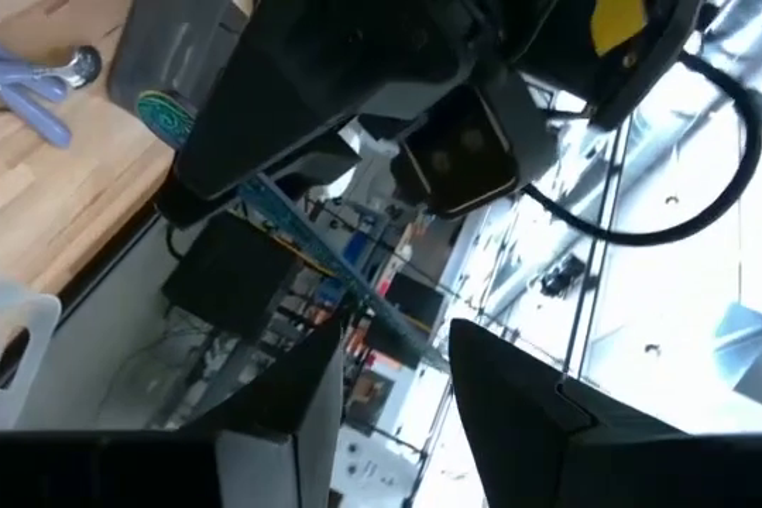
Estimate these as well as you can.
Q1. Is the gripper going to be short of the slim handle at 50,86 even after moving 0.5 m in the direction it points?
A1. no

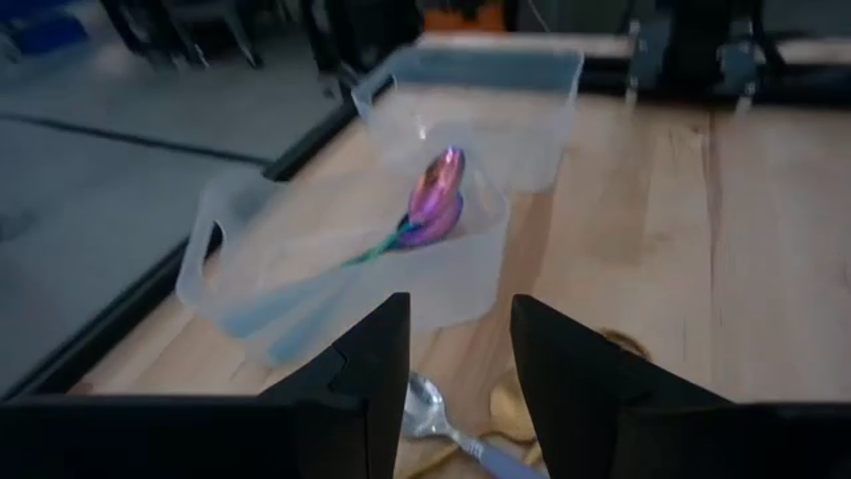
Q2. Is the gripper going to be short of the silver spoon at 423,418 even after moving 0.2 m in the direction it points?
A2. no

